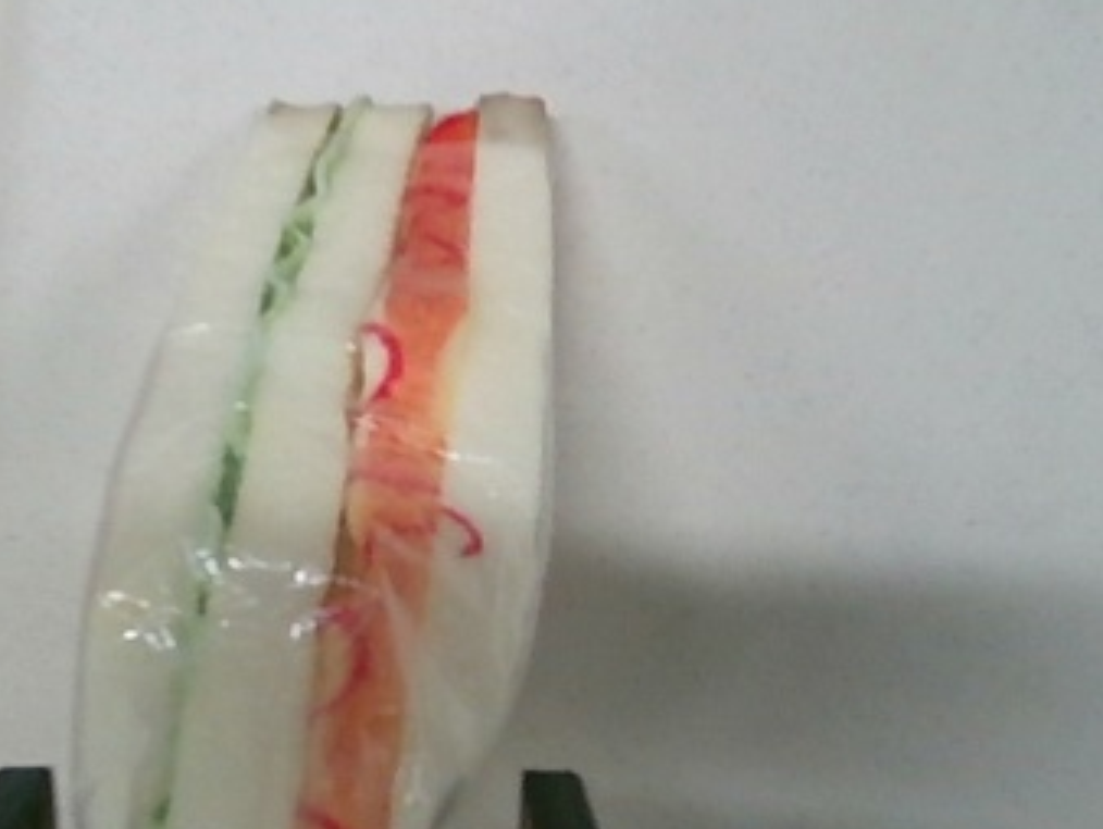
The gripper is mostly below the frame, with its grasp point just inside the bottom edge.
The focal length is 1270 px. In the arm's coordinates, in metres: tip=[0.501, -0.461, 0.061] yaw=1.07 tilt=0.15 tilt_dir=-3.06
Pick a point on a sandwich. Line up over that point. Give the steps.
Sandwich: pixel (311, 602)
Spot straight below the gripper: (293, 823)
Gap right in the picture ≈ 0.006 m
Gap up in the picture ≈ 0.033 m
Picture right, in the arm's axes = (cos(yaw), sin(yaw)) = (cos(1.07), sin(1.07)) = (0.480, 0.877)
Picture up, in the arm's axes = (-sin(yaw), cos(yaw)) = (-0.877, 0.480)
Move = gap right × picture right + gap up × picture up = 0.006 × (0.480, 0.877) + 0.033 × (-0.877, 0.480) = (-0.026, 0.021) m
Goal = tip + move = (0.501, -0.461) + (-0.026, 0.021) = (0.475, -0.440) m
Distance to move = √((-0.026)² + 0.021²) = 0.033 m
Already lined up (within 0.02 m)? 0.033 ≥ 0.02, so no
